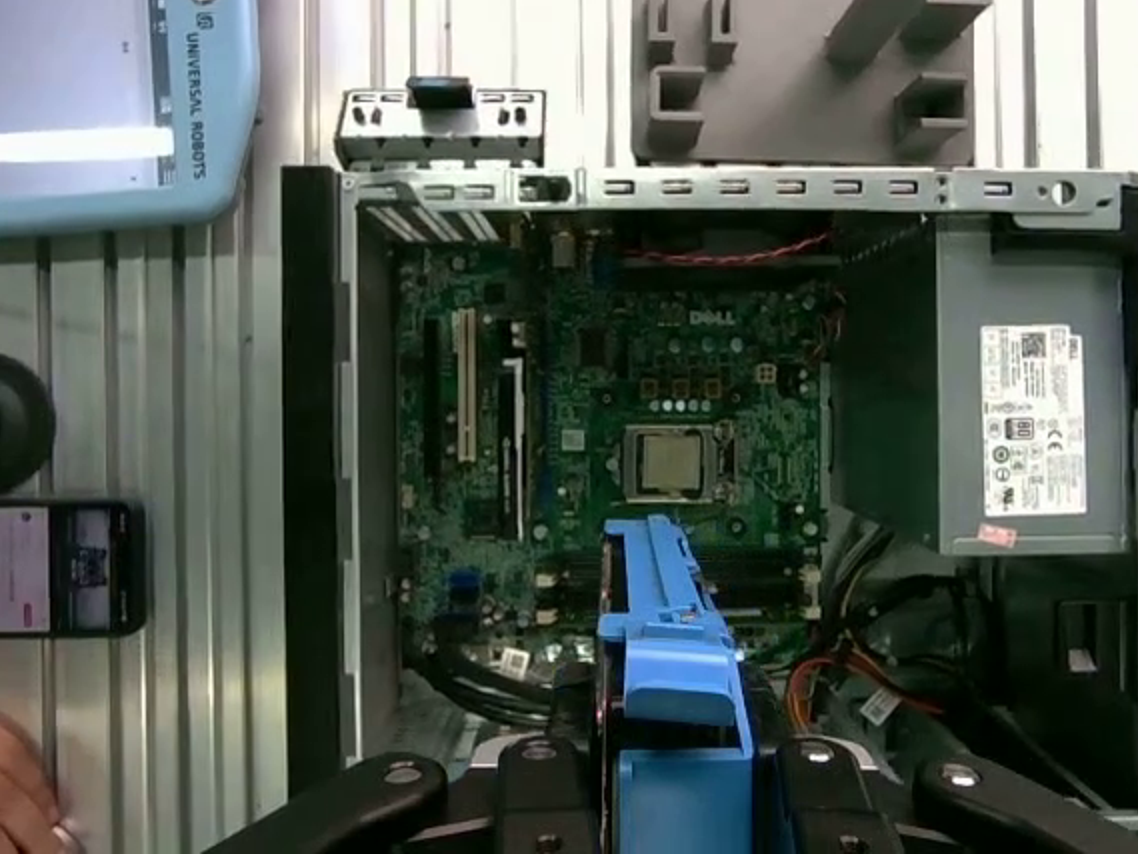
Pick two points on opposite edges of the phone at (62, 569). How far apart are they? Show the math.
Real size ≈ 7.7 cm
Opposite edges: (62, 501), (62, 635)
Size in pixels = 635 - 501 = 134 px
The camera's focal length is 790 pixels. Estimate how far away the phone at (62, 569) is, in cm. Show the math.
Distance from the camera = focal length × real size / size in pixels = 790 × 7.7 / 134 = 45.4 cm
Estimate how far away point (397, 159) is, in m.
0.343
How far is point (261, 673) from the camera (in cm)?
46.6
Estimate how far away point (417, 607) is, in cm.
45.0
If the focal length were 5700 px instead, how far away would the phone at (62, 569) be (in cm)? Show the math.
Distance from the camera = focal length × real size / size in pixels = 5700 × 7.7 / 134 = 327.5 cm
